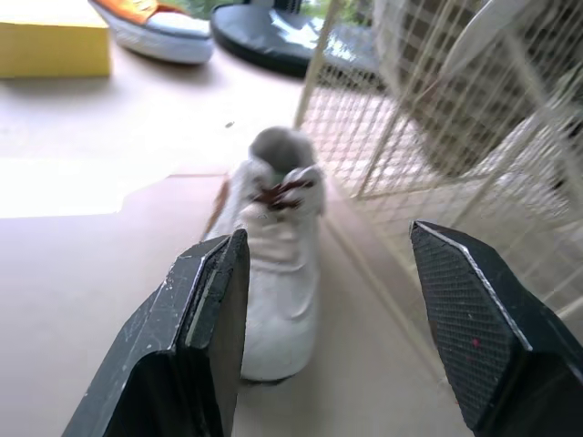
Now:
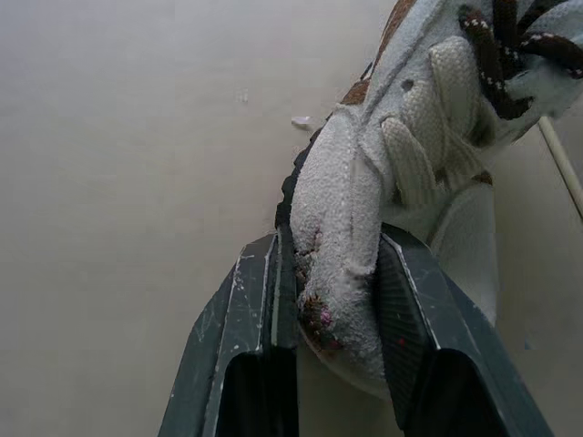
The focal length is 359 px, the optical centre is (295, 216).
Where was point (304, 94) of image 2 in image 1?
hidden
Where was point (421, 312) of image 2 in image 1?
on the gripper
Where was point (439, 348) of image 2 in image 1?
on the gripper
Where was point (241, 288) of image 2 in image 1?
on the gripper
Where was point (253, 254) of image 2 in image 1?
on the gripper
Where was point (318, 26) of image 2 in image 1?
hidden
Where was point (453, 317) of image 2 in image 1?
on the gripper
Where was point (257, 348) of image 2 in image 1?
on the gripper
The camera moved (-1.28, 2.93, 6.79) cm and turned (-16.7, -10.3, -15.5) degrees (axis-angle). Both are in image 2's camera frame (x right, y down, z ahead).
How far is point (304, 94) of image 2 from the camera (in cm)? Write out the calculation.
Match in image 1: hidden, so can't triangulate
Depth by eye ≈ 14.0 cm
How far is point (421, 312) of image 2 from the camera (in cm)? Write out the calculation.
Match in image 1: it moves with the camera, so can't triangulate
Depth by eye ≈ 6.2 cm
